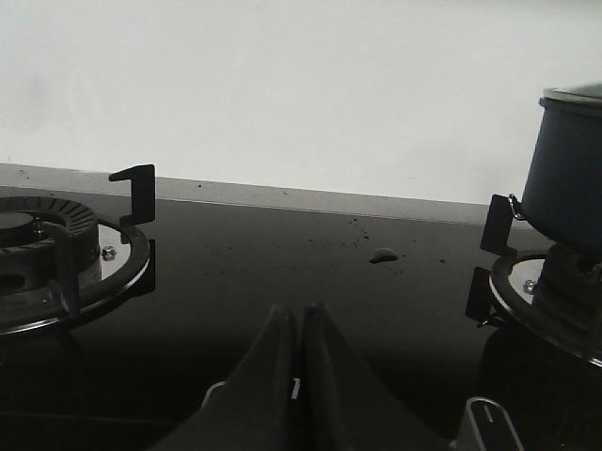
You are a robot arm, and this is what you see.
**Who's closer to the camera, point (586,224) or point (277,343)?**
point (277,343)

**Who's closer to the camera, point (272,393) or point (272,316)?**
point (272,393)

**Who's closer to the camera, point (234,408) or point (118,137)?**
point (234,408)

**Based on this photo, what's the distance between point (234,408) and point (277,343)?**
24 millimeters

**Find the depth of point (72,41).**
514 millimeters

